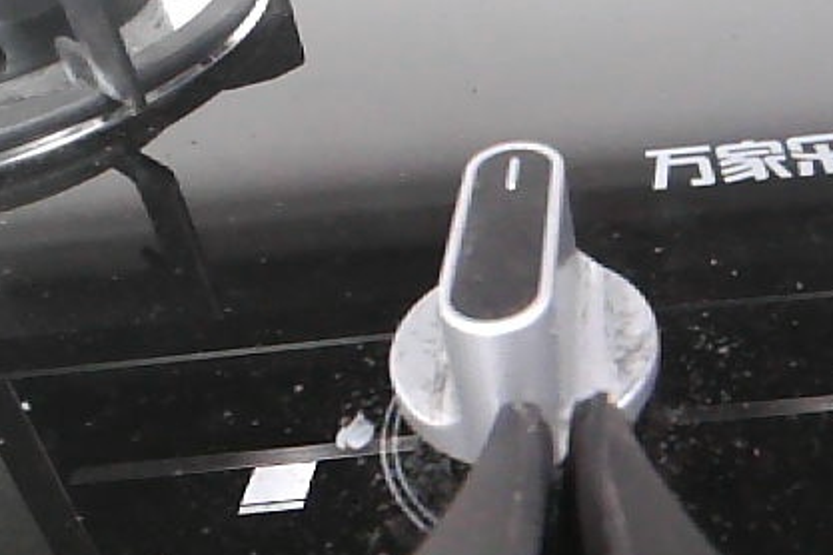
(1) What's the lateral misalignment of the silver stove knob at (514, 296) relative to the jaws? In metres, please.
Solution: Left: 0.005 m
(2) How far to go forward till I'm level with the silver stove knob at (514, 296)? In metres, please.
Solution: 0.018 m
